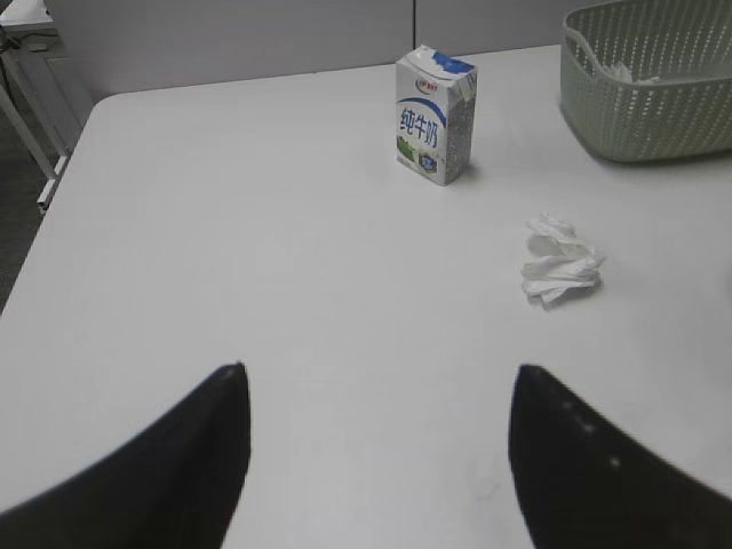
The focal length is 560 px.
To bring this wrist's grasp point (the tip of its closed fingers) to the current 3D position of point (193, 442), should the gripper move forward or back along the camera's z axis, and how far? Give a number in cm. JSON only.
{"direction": "back", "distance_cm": 3.2}

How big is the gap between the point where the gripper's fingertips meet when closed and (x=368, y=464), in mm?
238

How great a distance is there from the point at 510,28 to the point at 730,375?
46.3 centimetres

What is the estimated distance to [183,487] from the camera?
84 mm

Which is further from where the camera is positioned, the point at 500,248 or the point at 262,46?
the point at 262,46

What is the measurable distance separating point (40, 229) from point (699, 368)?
1.779 feet

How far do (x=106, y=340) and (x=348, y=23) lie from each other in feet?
1.41

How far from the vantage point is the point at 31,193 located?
1813 mm

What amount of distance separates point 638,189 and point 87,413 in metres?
0.47

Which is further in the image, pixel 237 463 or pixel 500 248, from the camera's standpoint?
pixel 500 248

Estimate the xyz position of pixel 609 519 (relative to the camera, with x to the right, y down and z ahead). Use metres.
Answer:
(0.032, 0.035, 0.074)

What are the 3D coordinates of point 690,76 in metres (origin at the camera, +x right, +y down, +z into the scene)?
(0.350, -0.194, 0.613)

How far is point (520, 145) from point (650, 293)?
7.81 inches

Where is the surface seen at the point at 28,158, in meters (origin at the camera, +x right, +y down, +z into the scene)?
(-1.161, -0.335, 1.951)

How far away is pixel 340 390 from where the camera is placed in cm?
37.5

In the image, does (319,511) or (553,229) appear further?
(553,229)

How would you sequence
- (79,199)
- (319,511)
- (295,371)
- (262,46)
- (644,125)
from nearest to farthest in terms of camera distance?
(319,511), (295,371), (644,125), (79,199), (262,46)

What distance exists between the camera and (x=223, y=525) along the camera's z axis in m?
0.10

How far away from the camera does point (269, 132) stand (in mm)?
598

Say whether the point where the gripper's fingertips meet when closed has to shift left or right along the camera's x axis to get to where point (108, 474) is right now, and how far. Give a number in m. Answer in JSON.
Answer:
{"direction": "left", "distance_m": 0.038}

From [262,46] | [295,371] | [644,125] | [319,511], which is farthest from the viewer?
[262,46]

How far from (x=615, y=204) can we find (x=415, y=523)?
31.3 centimetres

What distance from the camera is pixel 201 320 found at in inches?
16.77

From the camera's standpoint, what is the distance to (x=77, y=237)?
50.5 cm

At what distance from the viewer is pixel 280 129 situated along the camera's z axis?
0.60 m

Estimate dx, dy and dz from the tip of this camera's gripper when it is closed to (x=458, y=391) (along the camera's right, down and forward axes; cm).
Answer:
(5.8, 5.7, 24.8)

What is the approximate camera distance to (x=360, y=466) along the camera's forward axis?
0.34 m
